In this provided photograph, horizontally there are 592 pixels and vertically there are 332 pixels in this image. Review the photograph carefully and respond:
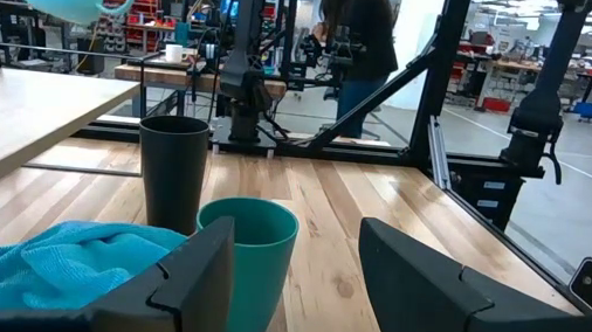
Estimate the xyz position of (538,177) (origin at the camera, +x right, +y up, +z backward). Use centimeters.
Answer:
(52.9, -2.5, -86.2)

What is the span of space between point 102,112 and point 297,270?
269 mm

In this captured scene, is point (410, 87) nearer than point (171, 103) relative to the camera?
Yes

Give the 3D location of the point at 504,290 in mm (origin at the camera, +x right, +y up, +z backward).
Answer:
(36, -22, -68)

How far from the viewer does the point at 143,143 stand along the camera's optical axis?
391 mm

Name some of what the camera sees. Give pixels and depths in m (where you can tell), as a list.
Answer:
- person [362, 27]
- teal-green cup [248, 263]: 0.264 m

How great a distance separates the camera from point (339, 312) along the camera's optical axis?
357 millimetres

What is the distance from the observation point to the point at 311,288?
15.12 inches

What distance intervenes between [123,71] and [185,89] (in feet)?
0.941

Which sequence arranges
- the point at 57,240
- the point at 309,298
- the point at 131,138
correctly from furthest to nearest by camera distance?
the point at 131,138 > the point at 309,298 > the point at 57,240

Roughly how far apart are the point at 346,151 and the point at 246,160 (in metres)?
0.215

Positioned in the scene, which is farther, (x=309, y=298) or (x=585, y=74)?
(x=585, y=74)

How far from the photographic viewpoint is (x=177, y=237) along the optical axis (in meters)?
0.369

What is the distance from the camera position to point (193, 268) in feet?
0.235

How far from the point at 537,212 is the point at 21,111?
339.4 cm

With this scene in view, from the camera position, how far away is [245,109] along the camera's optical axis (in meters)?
0.734

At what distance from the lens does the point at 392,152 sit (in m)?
0.839

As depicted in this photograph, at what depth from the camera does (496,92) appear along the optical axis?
5.085 meters
